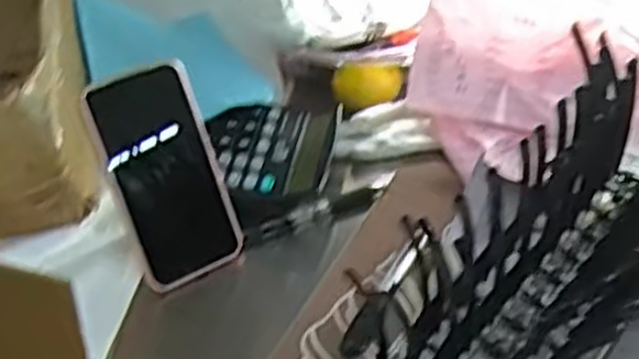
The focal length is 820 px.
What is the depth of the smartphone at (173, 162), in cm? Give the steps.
Edges: (126, 74), (199, 277)
Physical size parallel to the image plane ≈ 16.2 cm
Size in pixels = √((199 − 126)² + (277 − 74)²) = 216 px
Distance from the camera = focal length × physical size ÷ size in pixels = 820 × 16.2 ÷ 216 = 61.5 cm
